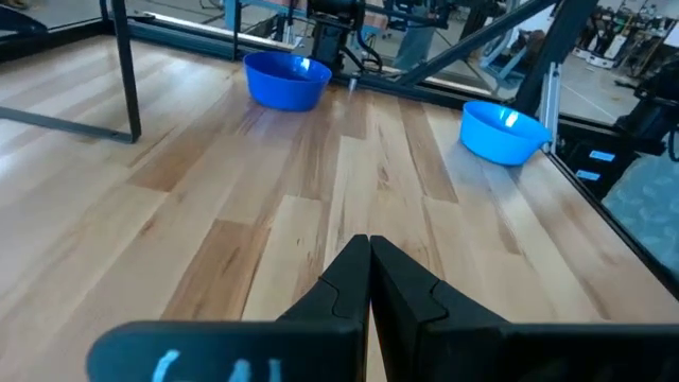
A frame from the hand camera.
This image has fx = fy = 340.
the spot at column 397, row 252 distance from viewpoint: 9.2 cm
viewer distance to the spot at column 397, row 99: 59.6 cm
the spot at column 397, row 99 to the spot at column 452, row 88 straight line: 12.0 cm
the spot at column 62, row 175 depth value: 27.2 cm
less depth (the spot at column 255, row 235 vs the spot at column 281, row 47): the spot at column 255, row 235
